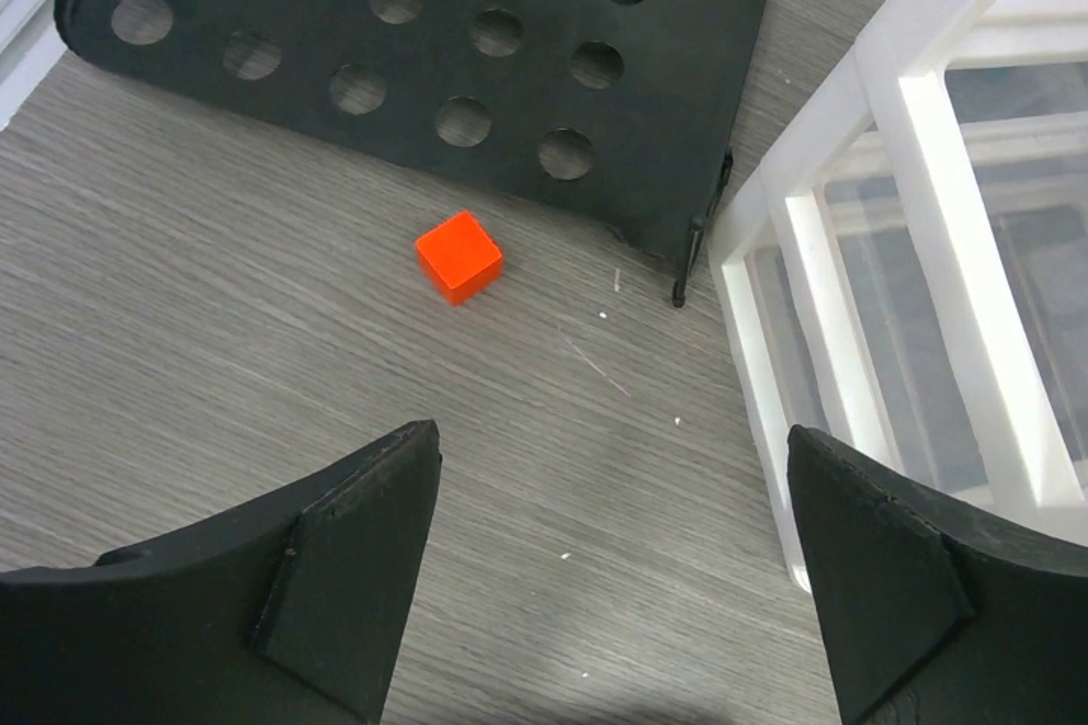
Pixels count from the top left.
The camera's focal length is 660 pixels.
the orange cube at pixel column 460, row 256 width across (metres): 0.03
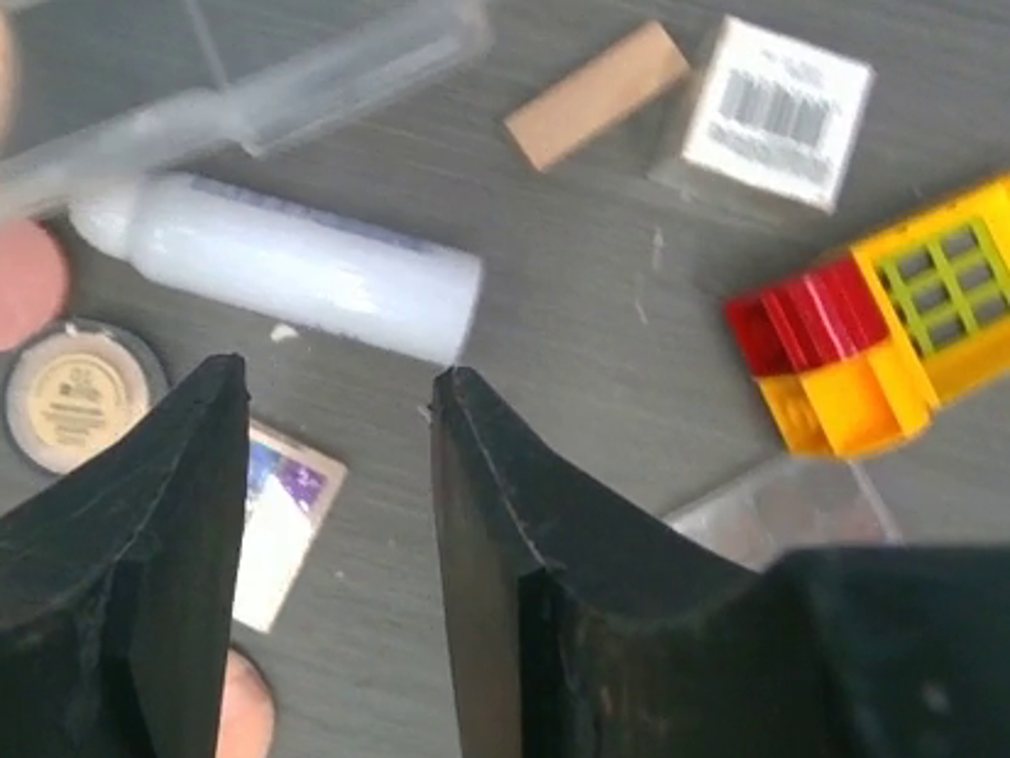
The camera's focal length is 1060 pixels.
the barcode tag at pixel column 783, row 89 width across (metres): 0.06
